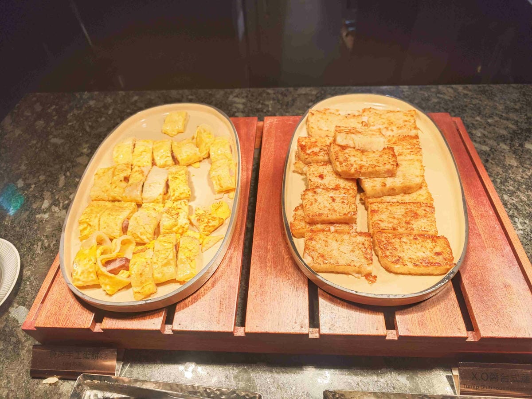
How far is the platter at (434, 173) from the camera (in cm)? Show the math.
Endpoints: (375, 94), (375, 305)
Real size ≈ 28.5 cm
Size in pixels = 305 - 94 = 211 px
Focal length ≈ 350 px
Depth = focal length * real size / size in pixels = 350 * 28.5 / 211 = 47.3 cm
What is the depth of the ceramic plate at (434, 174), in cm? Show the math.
Endpoints: (378, 94), (378, 306)
Real size ≈ 28.6 cm
Size in pixels = 306 - 94 = 212 px
Depth = focal length * real size / size in pixels = 350 * 28.6 / 212 = 47.2 cm
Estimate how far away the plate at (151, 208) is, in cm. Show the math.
Endpoints: (150, 107), (150, 309)
Real size ≈ 28.2 cm
Size in pixels = 309 - 107 = 202 px
Depth = focal length * real size / size in pixels = 350 * 28.2 / 202 = 48.9 cm
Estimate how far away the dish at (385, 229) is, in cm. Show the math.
Endpoints: (374, 94), (374, 305)
Real size ≈ 28.4 cm
Size in pixels = 305 - 94 = 211 px
Depth = focal length * real size / size in pixels = 350 * 28.4 / 211 = 47.1 cm
